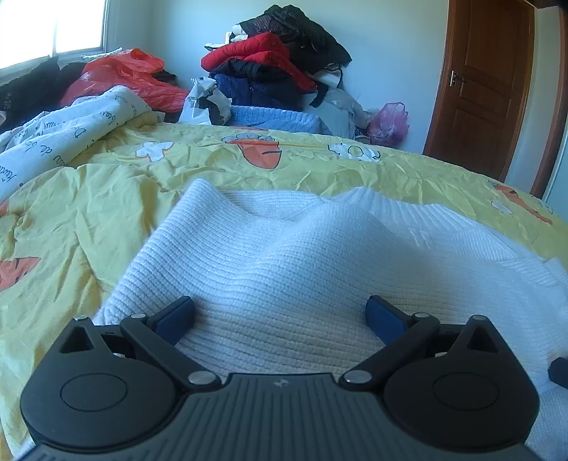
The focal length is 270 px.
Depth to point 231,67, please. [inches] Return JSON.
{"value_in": 50.6}

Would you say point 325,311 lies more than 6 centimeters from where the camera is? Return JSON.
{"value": true}

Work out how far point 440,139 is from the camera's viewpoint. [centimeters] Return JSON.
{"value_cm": 181.4}

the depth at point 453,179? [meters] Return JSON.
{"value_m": 0.420}

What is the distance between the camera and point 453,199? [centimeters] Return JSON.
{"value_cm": 33.5}

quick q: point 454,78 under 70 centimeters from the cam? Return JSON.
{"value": false}

